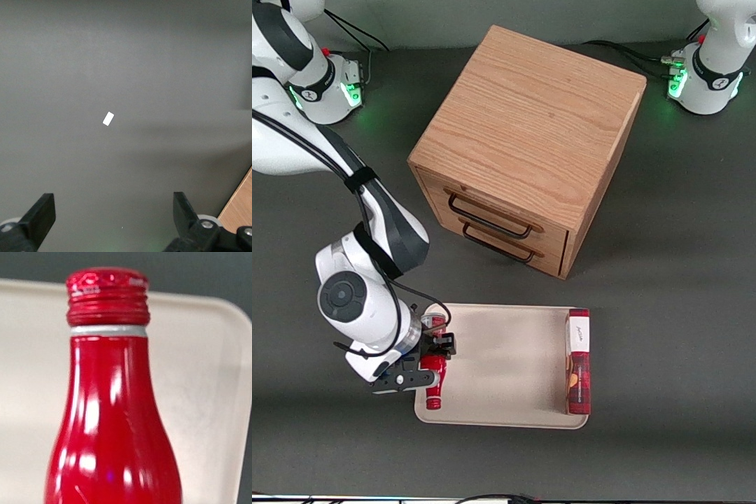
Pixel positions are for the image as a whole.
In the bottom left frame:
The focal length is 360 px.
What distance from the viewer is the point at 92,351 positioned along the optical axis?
99 millimetres

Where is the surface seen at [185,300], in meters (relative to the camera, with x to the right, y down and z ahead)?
(0.042, -0.054, 0.256)

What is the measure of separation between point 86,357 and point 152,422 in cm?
2.6

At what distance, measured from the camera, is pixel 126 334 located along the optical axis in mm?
99

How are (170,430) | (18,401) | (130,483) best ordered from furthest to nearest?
1. (18,401)
2. (170,430)
3. (130,483)

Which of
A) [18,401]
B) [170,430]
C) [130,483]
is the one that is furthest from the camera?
[18,401]

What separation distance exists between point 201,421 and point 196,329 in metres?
0.066

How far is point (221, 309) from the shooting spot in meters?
0.252

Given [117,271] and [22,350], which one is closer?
[117,271]

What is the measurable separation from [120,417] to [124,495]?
0.84 inches

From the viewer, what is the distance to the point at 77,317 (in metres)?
0.100

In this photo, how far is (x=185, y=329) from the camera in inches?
10.15

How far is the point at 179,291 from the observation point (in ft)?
0.861

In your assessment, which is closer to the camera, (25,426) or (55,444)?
(55,444)

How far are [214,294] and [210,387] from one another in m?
0.067

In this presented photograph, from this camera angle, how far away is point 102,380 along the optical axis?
9.8cm

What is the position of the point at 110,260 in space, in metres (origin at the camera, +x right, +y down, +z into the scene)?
(-0.011, -0.087, 0.273)

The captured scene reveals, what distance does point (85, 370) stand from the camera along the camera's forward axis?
9.9 centimetres

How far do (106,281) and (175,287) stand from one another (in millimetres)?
174

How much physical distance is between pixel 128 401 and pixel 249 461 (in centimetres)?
17.8

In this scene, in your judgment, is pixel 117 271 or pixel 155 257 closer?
pixel 117 271

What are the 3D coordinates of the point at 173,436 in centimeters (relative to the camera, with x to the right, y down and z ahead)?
(3.4, 4.2, 25.2)

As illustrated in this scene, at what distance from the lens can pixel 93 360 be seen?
99 mm
